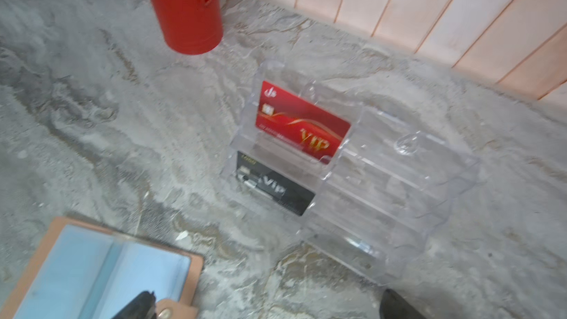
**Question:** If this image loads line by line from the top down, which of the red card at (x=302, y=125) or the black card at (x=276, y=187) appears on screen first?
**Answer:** the red card

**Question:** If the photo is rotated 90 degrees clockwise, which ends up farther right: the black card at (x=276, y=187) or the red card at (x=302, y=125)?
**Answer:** the red card

